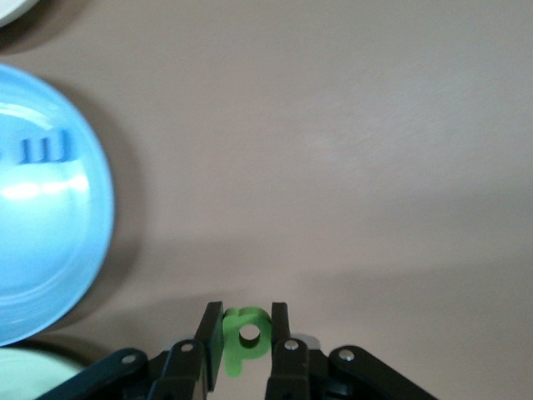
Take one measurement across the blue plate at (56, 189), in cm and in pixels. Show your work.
True span ≈ 15.8 cm
Opposite edges: (57, 92), (57, 319)
Span in pixels = 319 - 92 = 227 px
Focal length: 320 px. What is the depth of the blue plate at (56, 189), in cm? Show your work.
Depth = focal length · true span / span in pixels = 320 · 15.8 / 227 = 22.3 cm
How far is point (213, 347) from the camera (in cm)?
12.9
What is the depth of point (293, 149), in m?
0.250
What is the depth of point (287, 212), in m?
0.251
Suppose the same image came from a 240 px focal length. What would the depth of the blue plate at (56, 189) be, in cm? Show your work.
Depth = focal length · true span / span in pixels = 240 · 15.8 / 227 = 16.7 cm
